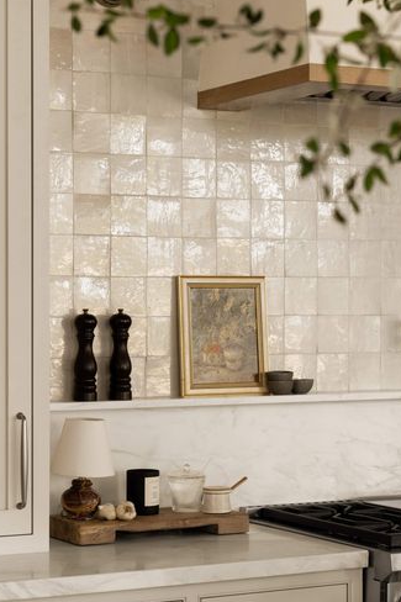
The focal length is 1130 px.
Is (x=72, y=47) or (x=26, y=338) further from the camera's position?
(x=72, y=47)

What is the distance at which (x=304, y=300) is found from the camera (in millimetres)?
3393

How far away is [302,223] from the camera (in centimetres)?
339

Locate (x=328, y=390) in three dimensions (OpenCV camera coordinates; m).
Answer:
(0.39, 0.27, 3.41)

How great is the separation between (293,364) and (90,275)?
69 centimetres

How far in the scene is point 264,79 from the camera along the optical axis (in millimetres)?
2941

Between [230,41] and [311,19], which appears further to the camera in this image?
[230,41]

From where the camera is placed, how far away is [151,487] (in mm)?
2945

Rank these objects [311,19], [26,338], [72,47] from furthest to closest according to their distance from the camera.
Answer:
[72,47], [26,338], [311,19]

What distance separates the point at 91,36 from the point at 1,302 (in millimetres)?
932

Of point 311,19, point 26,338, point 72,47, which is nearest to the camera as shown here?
point 311,19

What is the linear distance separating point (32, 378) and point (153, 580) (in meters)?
0.53

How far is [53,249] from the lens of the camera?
3.08m

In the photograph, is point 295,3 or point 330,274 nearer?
point 295,3

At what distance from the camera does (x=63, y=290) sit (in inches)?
122

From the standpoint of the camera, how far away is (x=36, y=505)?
262 centimetres

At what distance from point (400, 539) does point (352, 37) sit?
7.18ft

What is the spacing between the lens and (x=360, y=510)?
3.21 m

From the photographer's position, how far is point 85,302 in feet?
10.2

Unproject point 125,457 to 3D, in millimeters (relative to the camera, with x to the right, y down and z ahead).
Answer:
(-207, 428, 3110)

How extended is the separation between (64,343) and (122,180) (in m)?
0.48

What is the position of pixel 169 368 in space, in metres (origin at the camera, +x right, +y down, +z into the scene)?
(-0.09, 0.19, 3.22)

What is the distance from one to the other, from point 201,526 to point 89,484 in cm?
32
